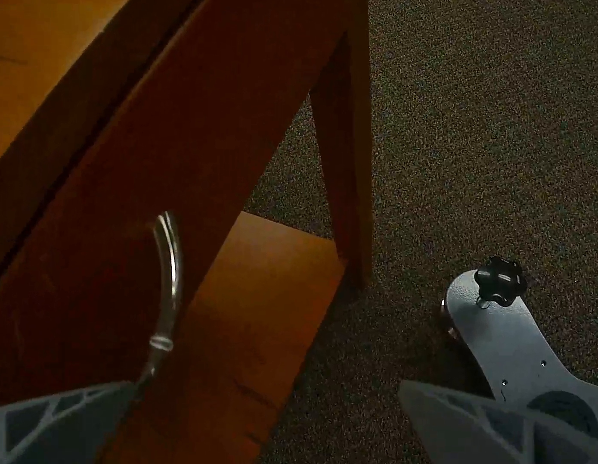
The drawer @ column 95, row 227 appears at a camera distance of 0.121 meters.
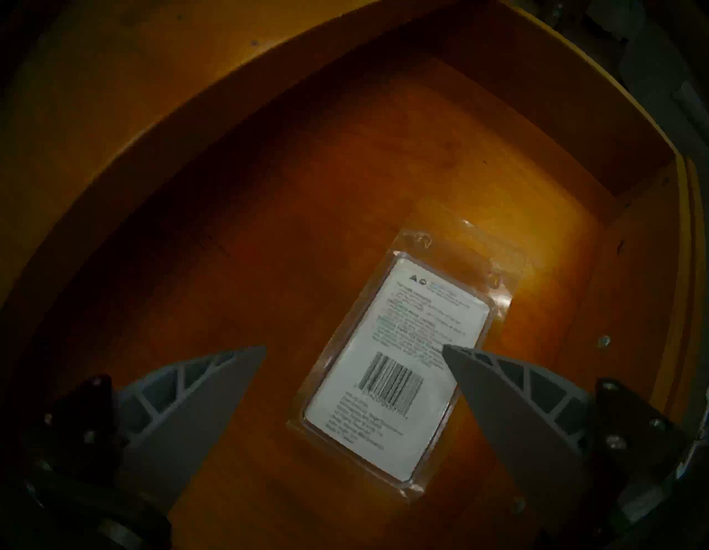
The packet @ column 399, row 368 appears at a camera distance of 0.130 meters.
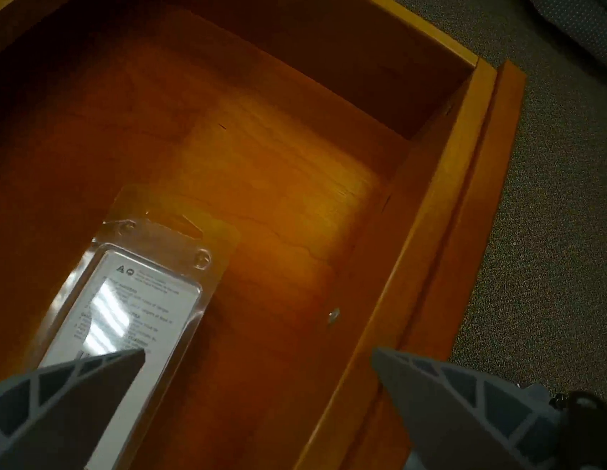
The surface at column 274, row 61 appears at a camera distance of 0.260 meters.
